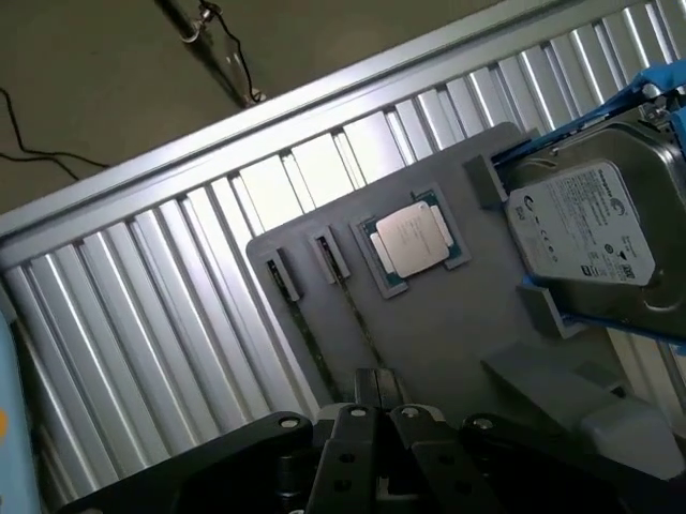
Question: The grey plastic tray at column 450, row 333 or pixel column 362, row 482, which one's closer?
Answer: That would be pixel column 362, row 482.

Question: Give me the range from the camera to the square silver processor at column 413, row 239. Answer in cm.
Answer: The square silver processor at column 413, row 239 sits about 27.8 cm away.

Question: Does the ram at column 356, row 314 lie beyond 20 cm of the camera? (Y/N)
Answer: Y

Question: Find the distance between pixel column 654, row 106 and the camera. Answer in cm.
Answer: About 14.6 cm from the camera.

